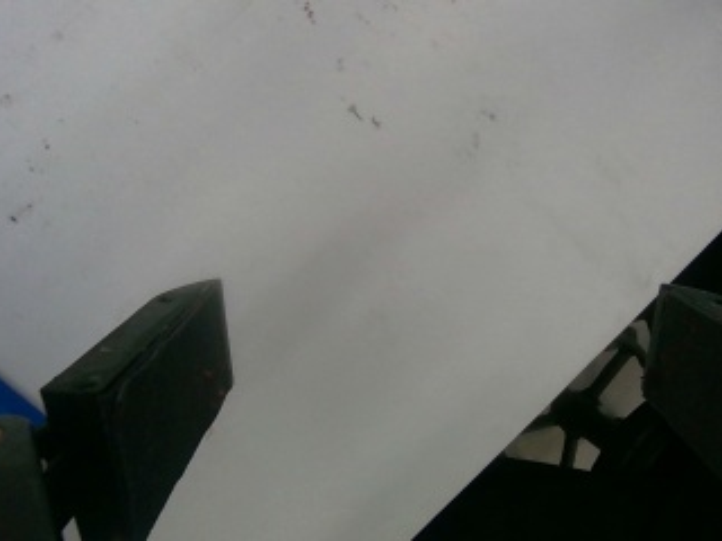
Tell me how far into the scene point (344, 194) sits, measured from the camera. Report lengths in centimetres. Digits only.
24.6
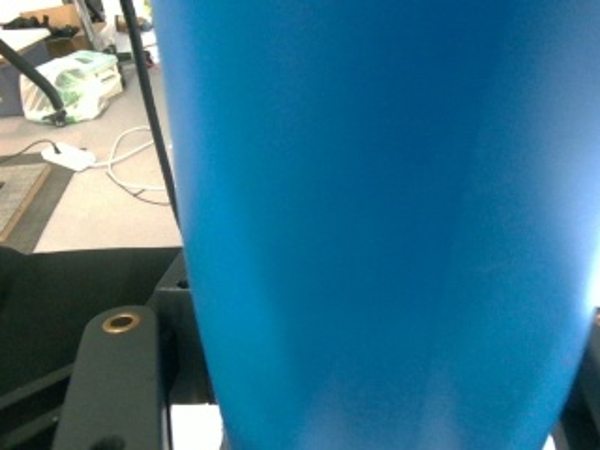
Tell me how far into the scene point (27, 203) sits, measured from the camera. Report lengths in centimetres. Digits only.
177.7
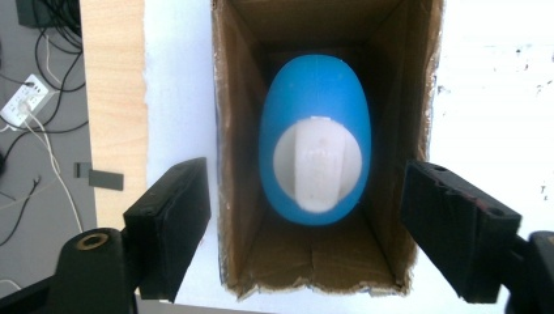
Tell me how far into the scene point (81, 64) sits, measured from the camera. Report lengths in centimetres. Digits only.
101.0
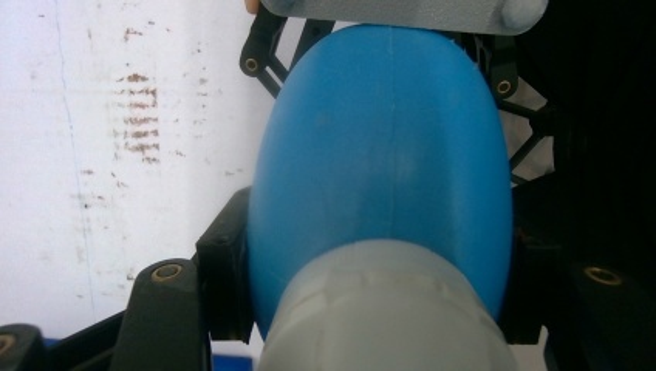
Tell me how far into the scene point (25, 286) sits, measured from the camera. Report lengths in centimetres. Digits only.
39.6
